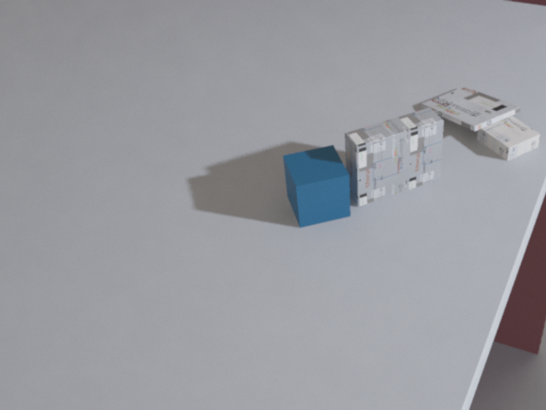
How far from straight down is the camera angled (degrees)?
50°
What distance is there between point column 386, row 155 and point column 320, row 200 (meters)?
0.083 m
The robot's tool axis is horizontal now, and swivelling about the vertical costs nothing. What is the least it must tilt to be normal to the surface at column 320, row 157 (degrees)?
90°
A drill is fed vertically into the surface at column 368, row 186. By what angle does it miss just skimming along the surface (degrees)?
0°
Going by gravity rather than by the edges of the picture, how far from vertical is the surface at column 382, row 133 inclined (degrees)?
89°
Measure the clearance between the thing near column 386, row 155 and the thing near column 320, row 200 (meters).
0.008 m
